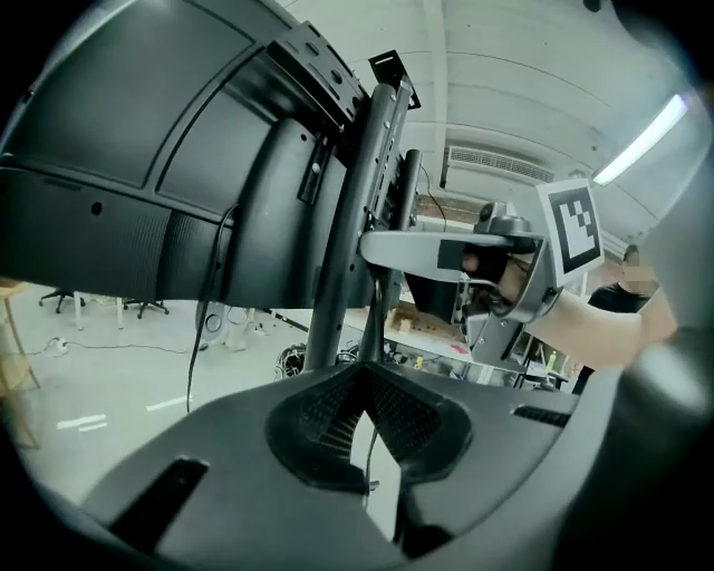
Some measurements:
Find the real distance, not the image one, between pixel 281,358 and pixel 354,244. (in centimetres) 148.9 centimetres
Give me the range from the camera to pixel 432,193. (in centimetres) 225.8 centimetres
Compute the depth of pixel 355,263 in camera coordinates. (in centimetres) 25.6 centimetres
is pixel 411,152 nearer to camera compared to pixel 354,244 no
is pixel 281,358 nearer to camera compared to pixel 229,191 no
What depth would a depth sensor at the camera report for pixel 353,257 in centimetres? 24.7 centimetres
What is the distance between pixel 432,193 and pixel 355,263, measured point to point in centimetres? 258.9 centimetres
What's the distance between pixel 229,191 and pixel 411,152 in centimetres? 48.8 centimetres
